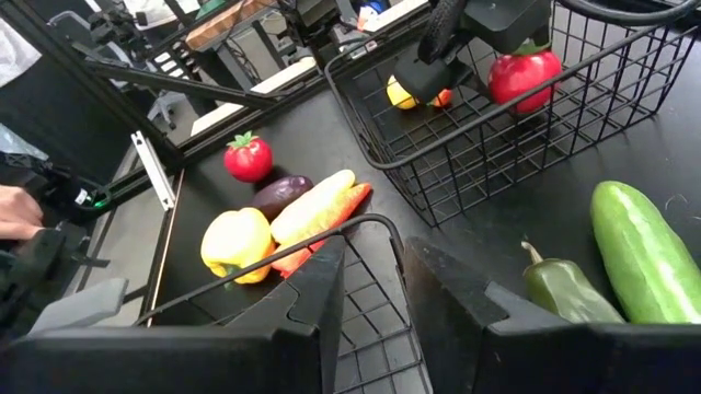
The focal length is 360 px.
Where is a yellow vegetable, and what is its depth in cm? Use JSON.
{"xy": [290, 223], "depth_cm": 39.8}
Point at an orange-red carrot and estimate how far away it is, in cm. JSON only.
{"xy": [340, 211], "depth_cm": 39.9}
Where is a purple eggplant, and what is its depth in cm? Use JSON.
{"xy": [288, 187], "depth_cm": 44.2}
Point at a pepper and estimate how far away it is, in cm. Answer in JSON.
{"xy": [563, 293], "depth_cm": 23.4}
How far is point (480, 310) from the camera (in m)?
0.064
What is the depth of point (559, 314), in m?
0.231
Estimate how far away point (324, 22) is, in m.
0.594
